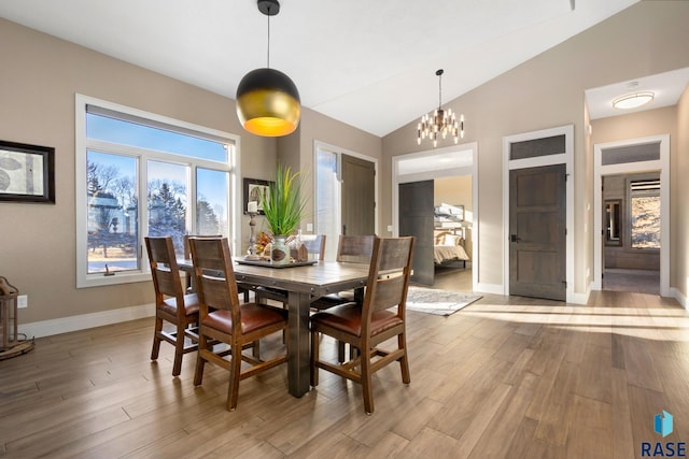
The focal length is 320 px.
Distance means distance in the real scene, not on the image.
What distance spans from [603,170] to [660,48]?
218cm

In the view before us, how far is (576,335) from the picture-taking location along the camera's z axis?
3119 millimetres

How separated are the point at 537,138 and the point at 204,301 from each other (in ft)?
16.6

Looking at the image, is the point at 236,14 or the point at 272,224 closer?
the point at 272,224

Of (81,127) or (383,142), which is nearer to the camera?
(81,127)

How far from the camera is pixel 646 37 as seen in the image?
3.97 metres

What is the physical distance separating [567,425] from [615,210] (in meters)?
8.94

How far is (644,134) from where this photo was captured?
16.7 ft

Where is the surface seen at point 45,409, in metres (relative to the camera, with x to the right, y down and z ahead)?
(-1.73, 1.04, 1.83)

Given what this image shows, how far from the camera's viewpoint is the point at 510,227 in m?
5.03

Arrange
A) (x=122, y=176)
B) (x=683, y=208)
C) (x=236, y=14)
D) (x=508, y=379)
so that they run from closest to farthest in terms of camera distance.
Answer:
(x=508, y=379)
(x=236, y=14)
(x=122, y=176)
(x=683, y=208)

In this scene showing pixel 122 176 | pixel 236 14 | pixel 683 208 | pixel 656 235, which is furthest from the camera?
pixel 656 235

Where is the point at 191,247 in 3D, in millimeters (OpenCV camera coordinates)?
(-966, 115, 1988)

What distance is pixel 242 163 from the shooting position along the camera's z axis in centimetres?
463

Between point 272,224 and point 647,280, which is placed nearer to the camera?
point 272,224

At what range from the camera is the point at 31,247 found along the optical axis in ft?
9.79

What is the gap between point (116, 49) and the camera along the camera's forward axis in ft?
10.9

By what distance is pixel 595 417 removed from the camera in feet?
5.74

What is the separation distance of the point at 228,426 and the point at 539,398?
72.7 inches

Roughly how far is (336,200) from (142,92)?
3.10 metres

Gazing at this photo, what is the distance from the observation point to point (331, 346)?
2854 millimetres

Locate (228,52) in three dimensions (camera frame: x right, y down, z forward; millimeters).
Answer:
(-1306, -2004, 3564)

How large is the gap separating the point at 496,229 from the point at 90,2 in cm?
562
